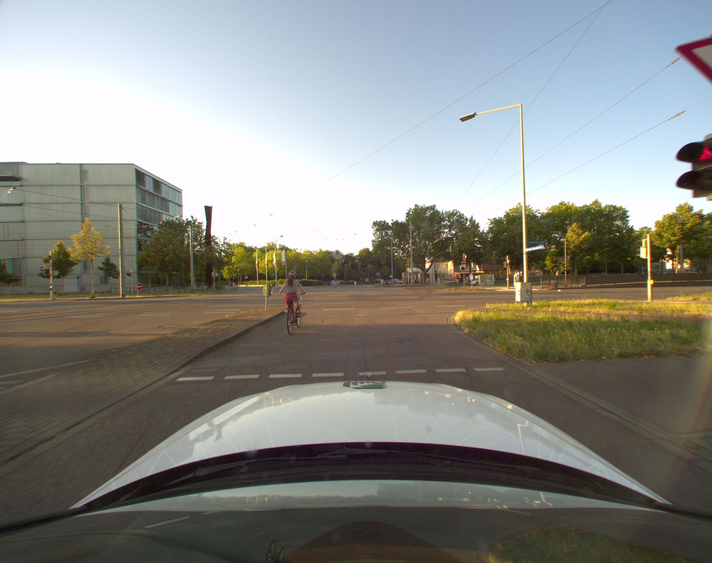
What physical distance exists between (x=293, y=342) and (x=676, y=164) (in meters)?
6.74

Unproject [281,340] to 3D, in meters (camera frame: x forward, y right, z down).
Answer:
(6.66, -1.99, 1.50)

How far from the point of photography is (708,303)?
1147 centimetres

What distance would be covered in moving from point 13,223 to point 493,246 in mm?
99150

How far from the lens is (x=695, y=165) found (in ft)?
8.83

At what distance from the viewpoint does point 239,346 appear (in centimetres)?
609

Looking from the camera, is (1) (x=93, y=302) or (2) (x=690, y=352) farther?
(1) (x=93, y=302)

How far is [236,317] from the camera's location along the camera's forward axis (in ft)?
32.8

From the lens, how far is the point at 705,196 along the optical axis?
2642 mm

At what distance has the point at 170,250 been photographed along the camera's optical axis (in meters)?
47.6

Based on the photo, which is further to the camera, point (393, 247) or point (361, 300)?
point (393, 247)

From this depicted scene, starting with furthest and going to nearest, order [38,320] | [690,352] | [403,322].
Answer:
[38,320] > [403,322] > [690,352]

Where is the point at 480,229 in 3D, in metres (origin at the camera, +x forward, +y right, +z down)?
(49.01, 21.89, -9.15)

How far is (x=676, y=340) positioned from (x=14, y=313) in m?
25.8

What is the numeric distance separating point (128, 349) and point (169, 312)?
29.4 feet

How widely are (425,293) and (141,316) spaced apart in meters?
18.9

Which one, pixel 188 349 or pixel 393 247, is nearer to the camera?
pixel 188 349

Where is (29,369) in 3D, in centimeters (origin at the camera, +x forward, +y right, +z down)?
(485, -603, 161)

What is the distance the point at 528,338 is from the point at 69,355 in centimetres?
1026

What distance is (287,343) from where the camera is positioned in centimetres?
640

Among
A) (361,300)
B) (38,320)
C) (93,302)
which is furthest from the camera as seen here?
(93,302)

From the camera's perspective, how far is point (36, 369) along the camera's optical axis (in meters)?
4.81

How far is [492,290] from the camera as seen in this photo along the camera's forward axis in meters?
23.5
